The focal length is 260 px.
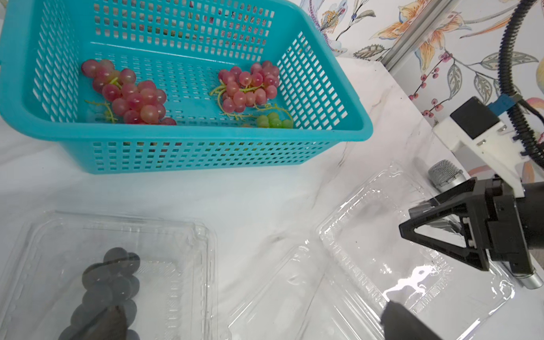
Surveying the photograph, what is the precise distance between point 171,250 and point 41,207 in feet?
0.39

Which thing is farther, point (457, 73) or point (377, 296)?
point (457, 73)

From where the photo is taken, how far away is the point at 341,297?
0.31 meters

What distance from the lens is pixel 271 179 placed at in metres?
0.36

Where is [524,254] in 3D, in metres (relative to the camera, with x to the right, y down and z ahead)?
(0.199, 0.063, 0.223)

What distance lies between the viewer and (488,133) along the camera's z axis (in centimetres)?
23.4

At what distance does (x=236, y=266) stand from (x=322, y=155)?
0.22 metres

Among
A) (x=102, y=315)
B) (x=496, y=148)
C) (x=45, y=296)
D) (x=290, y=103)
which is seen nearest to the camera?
(x=102, y=315)

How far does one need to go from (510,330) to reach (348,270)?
28.0 centimetres

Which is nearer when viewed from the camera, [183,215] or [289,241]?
[183,215]

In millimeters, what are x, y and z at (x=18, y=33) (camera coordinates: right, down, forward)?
(-188, -94, 185)

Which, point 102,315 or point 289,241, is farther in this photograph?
point 289,241

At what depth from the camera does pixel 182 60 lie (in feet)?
1.30

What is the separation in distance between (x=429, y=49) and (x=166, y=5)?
0.65m

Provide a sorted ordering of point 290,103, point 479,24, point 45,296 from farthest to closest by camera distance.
1. point 479,24
2. point 290,103
3. point 45,296

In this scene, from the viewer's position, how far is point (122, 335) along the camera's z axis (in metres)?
0.09

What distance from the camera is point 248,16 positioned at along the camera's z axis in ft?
1.32

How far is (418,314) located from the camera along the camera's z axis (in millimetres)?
347

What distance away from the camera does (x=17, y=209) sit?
21.5 centimetres

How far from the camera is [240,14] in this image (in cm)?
39.6

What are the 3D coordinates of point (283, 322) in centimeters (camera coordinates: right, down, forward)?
(1.1, 14.3, 26.7)

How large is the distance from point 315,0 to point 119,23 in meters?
0.35

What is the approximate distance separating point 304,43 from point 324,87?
0.09 meters
